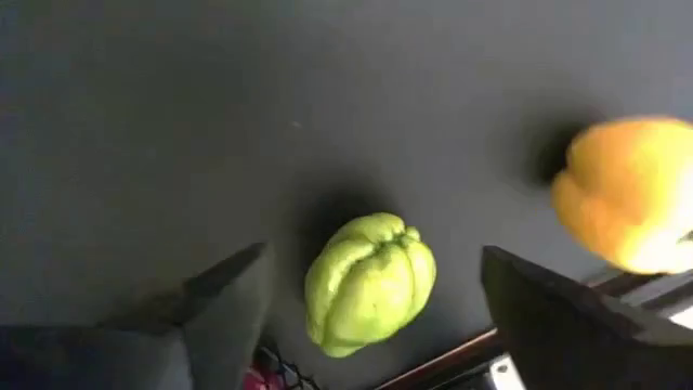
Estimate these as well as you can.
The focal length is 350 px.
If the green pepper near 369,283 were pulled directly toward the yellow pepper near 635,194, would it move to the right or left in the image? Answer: right
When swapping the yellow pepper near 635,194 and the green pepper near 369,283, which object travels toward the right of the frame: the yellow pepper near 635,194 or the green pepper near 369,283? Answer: the green pepper
